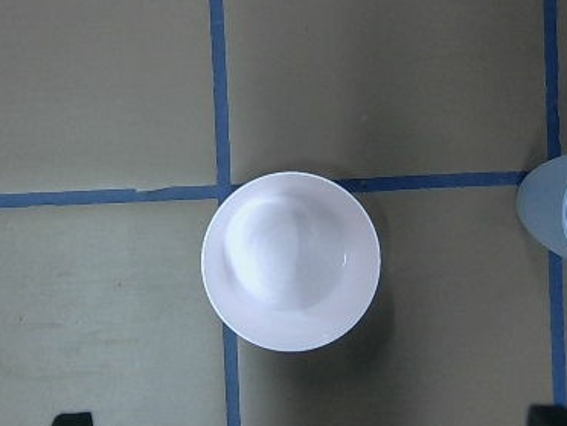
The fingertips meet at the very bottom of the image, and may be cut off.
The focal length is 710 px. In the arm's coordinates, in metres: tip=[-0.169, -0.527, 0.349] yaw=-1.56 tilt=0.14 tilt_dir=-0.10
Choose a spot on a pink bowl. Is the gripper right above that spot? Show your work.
Pink bowl: pixel (290, 258)
Going straight down, the gripper lands at: (266, 261)
Error right in the image ≈ 0.017 m
Error up in the image ≈ 0.001 m
Image right, in the arm's axes = (cos(yaw), sin(yaw)) = (cos(-1.56), sin(-1.56)) = (0.011, -1.000)
Image up, in the arm's axes = (-sin(yaw), cos(yaw)) = (1.000, 0.011)
Move = error right · image right + error up · image up = 0.017 · (0.011, -1.000) + 0.001 · (1.000, 0.011) = (0.001, -0.017) m
Goal = tip + move = (-0.169, -0.527) + (0.001, -0.017) = (-0.168, -0.544) m
Length of the move = √(0.001² + (-0.017)²) = 0.017 m
Lined up (within 0.02 m)? 0.017 < 0.02, so yes
